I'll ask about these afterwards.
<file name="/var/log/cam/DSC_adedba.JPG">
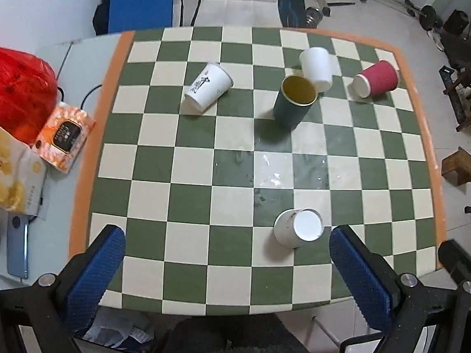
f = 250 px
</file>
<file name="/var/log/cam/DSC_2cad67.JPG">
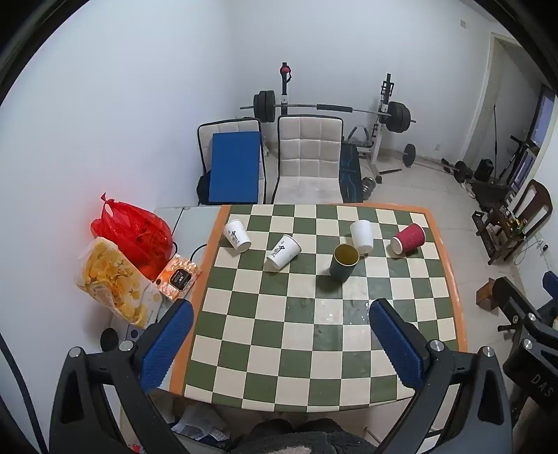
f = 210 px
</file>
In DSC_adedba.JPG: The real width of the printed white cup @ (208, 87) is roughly 2.6 in.
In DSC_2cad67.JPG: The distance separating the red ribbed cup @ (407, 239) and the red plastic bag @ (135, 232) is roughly 32.4 in.
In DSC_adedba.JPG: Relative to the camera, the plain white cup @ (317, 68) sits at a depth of 22.4 in.
